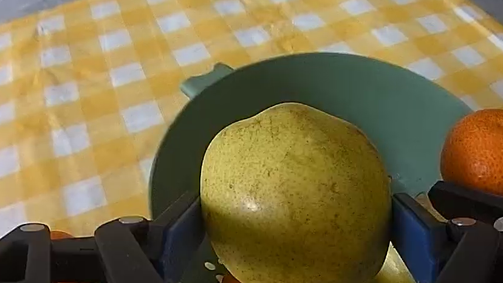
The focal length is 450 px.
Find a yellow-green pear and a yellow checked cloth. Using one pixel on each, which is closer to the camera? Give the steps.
Yellow-green pear: at (296, 201), depth ≈ 11.8 cm
Yellow checked cloth: at (56, 82), depth ≈ 37.0 cm
Compare the depths: 11.8 < 37.0
Answer: yellow-green pear
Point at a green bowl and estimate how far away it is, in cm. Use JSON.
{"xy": [336, 82], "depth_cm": 30.5}
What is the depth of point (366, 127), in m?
0.319
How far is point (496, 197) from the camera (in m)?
0.149
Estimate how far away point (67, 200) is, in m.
0.289
